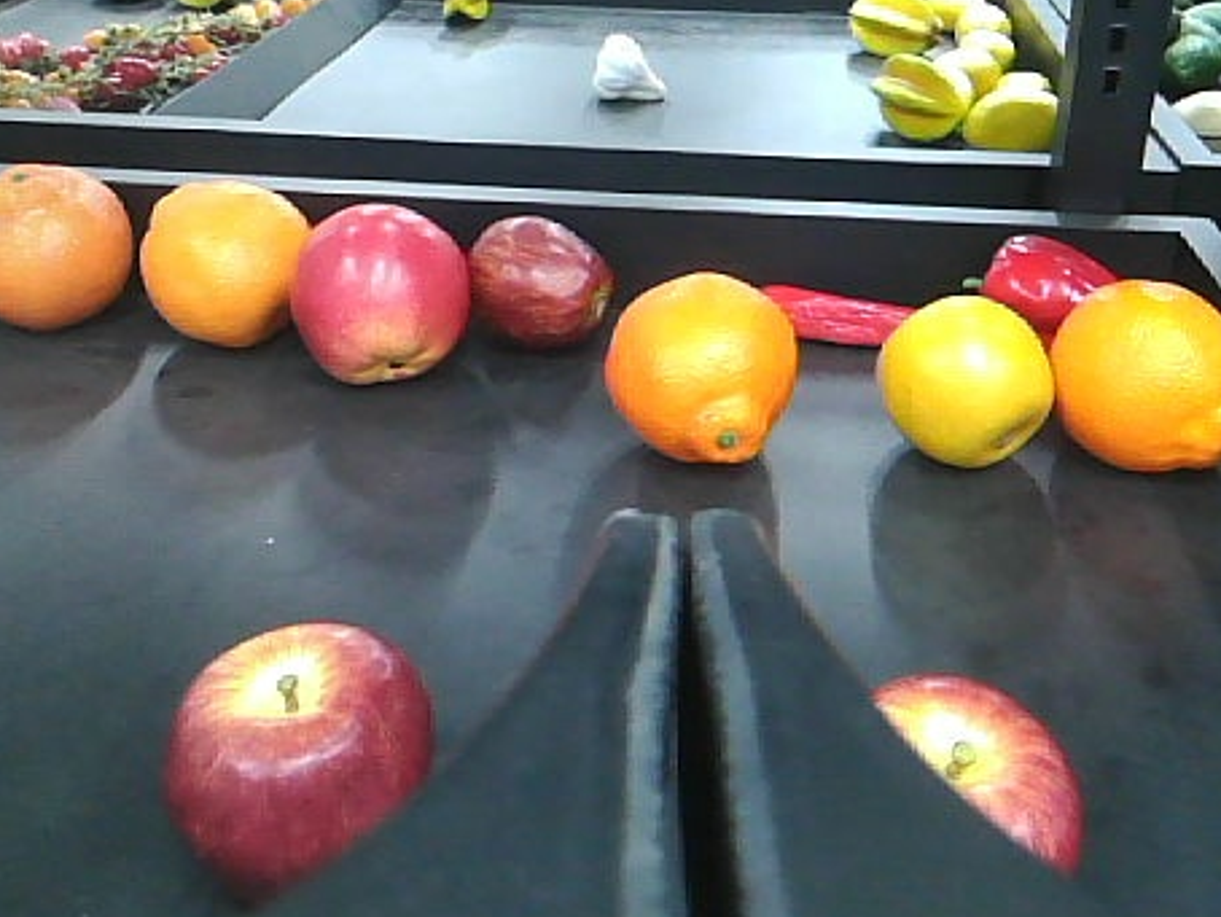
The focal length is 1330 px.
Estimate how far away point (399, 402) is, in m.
0.692
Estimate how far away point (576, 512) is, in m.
0.602
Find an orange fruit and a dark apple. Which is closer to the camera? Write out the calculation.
Orange fruit: pixel (700, 369), depth ≈ 59.1 cm
Dark apple: pixel (299, 746), depth ≈ 38.2 cm
Compare the depths: 38.2 < 59.1
Closer: dark apple
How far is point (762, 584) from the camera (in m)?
0.101
